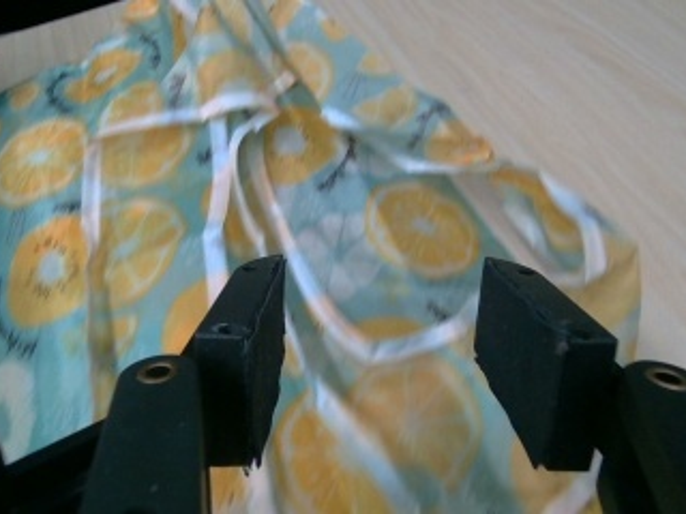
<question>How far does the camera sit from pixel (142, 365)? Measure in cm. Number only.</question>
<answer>6.9</answer>
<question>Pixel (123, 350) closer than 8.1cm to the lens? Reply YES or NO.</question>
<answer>NO.</answer>
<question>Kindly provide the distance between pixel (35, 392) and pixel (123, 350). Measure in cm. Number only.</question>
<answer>3.2</answer>
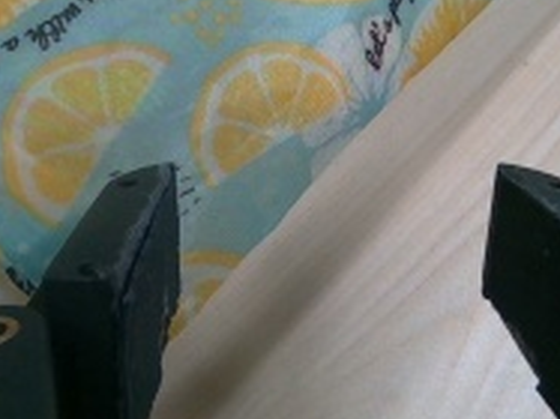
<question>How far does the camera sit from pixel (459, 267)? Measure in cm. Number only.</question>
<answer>16.9</answer>
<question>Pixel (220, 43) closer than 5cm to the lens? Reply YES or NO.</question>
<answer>NO.</answer>
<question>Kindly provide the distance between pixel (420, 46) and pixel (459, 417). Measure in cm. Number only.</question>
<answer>8.7</answer>
